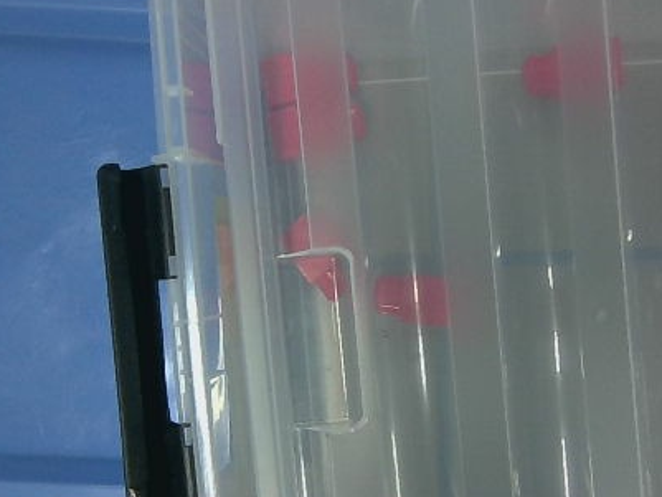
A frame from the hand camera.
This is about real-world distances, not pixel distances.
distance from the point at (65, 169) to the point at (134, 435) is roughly 244 mm
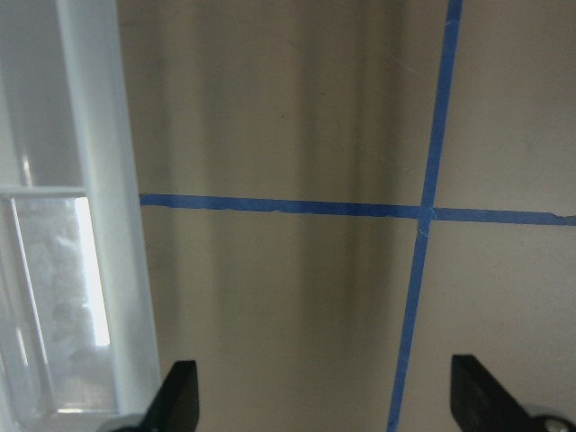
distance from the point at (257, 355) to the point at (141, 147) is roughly 191 mm
